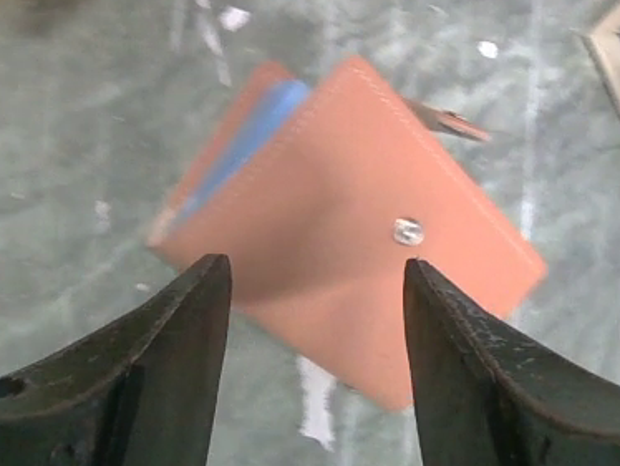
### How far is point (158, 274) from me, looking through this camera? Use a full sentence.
Seen from the camera, point (158, 274) lies at a depth of 200 mm.

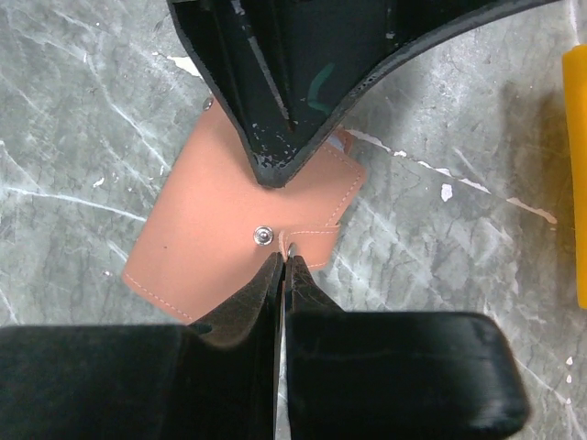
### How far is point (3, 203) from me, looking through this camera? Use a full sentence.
Seen from the camera, point (3, 203) lies at a depth of 176 mm.

